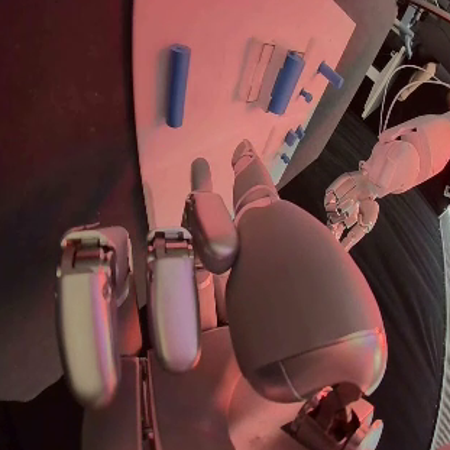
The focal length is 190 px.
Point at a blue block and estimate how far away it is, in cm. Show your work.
Location: (180, 55)
Edges: (176, 126), (180, 45)
Apparent span = √((180 - 176)² + (126 - 45)²) = 81 px
Physical span ≈ 4.8 cm
Distance = focal length × physical span / apparent span = 190 × 4.8 / 81 = 11.3 cm
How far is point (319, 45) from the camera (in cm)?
23.2
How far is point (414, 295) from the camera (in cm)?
120.8
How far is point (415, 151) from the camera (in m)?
0.297
